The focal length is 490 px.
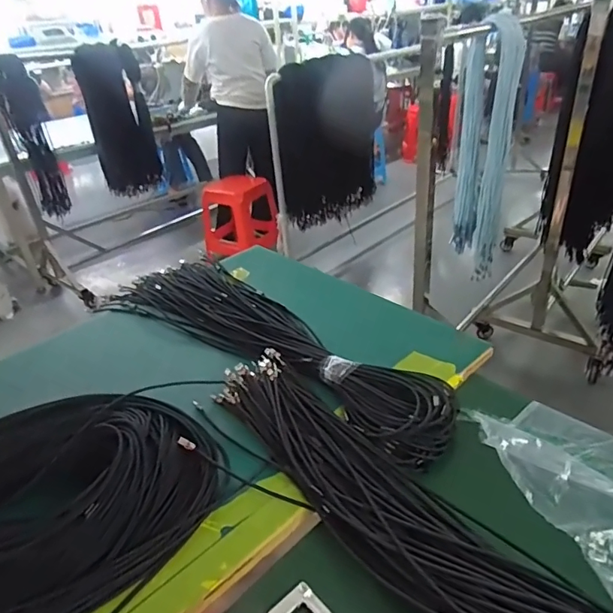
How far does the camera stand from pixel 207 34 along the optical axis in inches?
99.09

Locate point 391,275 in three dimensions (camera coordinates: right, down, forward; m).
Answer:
(0.482, -0.178, 2.774)

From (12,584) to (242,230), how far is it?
2.314 m

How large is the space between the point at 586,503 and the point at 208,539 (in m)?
0.397

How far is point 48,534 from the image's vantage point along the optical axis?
0.471m

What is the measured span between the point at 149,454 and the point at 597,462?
0.513 meters

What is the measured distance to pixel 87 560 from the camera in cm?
46.9

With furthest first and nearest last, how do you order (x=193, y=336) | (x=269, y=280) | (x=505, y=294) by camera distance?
(x=505, y=294)
(x=269, y=280)
(x=193, y=336)

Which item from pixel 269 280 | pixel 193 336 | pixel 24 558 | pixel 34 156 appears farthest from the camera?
pixel 34 156

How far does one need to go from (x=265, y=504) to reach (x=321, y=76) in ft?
6.822

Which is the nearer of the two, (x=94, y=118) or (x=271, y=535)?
(x=271, y=535)

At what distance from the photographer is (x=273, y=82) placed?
2.078 meters

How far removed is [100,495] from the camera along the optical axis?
49.0cm

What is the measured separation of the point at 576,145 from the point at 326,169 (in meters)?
1.196

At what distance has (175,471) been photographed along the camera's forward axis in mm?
543

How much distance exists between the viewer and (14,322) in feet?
8.193

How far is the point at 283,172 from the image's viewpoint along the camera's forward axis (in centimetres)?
231.4

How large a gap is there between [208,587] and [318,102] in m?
2.149

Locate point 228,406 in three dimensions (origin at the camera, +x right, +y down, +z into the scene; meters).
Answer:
(-0.108, 0.139, 0.677)

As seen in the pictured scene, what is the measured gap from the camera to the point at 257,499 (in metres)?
0.546

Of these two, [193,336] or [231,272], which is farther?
[231,272]

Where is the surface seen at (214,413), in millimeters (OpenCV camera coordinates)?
(-127, 148, 671)

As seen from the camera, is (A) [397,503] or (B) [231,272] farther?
(B) [231,272]
